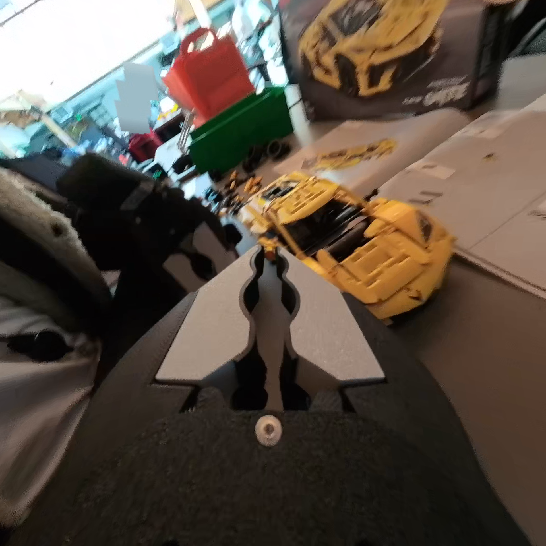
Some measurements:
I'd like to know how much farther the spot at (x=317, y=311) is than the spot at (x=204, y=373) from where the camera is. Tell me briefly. Something like 2.1 centimetres.
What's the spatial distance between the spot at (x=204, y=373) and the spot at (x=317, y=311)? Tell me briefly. It's about 4.4 centimetres.
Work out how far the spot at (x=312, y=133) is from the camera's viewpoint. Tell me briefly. About 54.8 centimetres from the camera.
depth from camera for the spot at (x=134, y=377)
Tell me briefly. The camera is 6.4 centimetres from the spot at (x=134, y=377).
